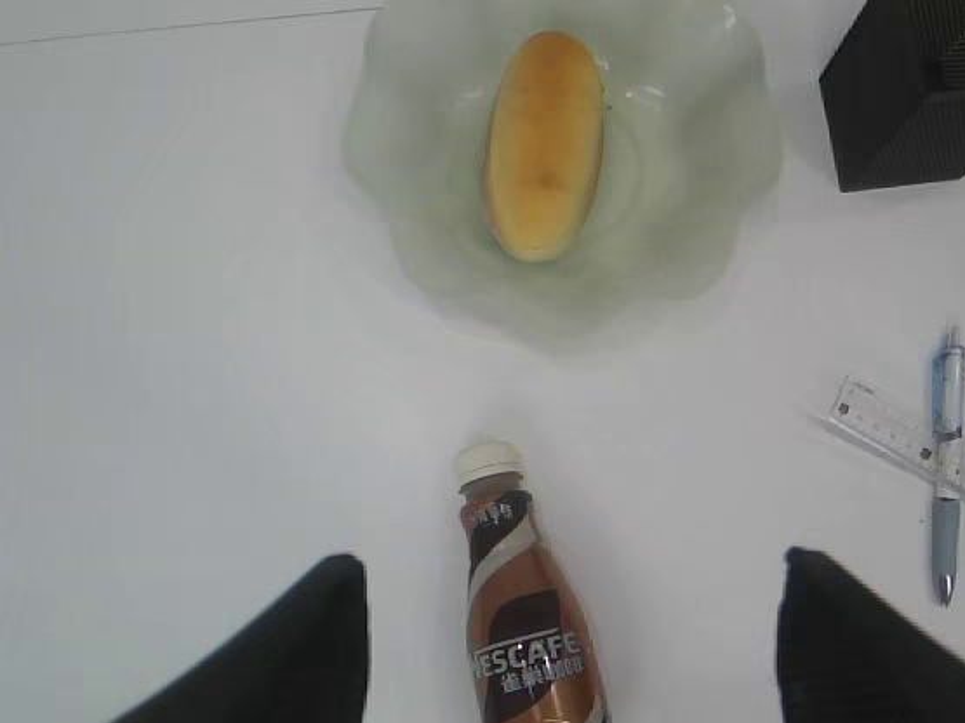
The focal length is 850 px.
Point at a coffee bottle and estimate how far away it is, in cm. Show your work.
Pixel: (534, 654)
Edges: (467, 634), (583, 610)
Size in pixels = √((583 − 467)² + (634 − 610)²) = 118 px
Actual size ≈ 5.5 cm
Depth = focal length × actual size / size in pixels = 850 × 5.5 / 118 = 39.6 cm
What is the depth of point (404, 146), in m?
0.448
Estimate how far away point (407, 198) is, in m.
0.439
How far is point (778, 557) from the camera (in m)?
0.450
